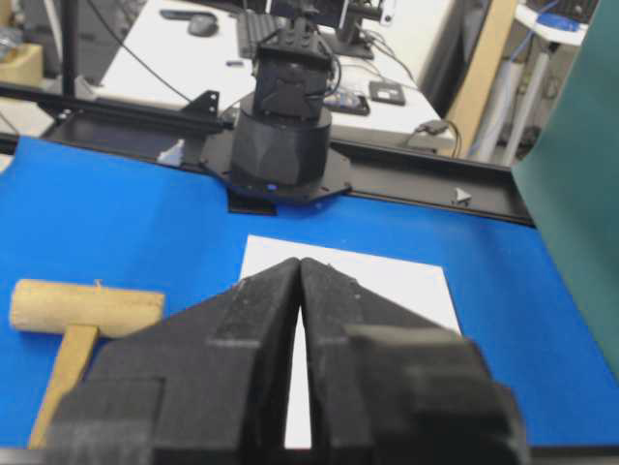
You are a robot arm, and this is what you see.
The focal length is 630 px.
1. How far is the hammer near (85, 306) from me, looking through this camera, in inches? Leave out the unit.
18.2
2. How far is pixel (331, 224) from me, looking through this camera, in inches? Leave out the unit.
26.6
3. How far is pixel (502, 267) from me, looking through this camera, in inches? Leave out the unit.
25.6
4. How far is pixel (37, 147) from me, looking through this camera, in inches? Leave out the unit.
28.8
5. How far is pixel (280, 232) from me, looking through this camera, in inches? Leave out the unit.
25.4
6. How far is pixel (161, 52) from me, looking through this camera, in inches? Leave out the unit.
44.9
